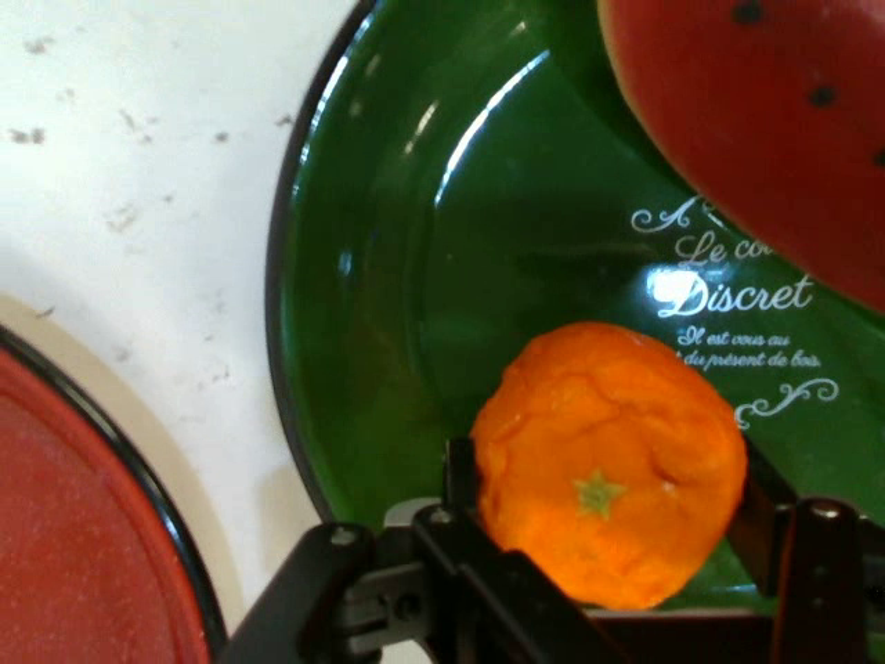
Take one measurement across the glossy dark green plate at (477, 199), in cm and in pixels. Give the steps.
Real size ≈ 13.1 cm
Edges: (268, 263), (778, 259)
Size in the image = sqrt((778 - 268)^2 + (263 - 259)^2) = 510 px
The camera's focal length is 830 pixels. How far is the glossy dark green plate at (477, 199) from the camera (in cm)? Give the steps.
Distance from the camera = focal length * real size / size in the image = 830 * 13.1 / 510 = 21.3 cm
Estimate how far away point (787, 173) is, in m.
0.181
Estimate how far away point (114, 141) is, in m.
0.228
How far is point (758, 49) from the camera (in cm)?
16.2
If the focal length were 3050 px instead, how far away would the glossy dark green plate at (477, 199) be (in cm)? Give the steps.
Distance from the camera = focal length * real size / size in the image = 3050 * 13.1 / 510 = 78.3 cm
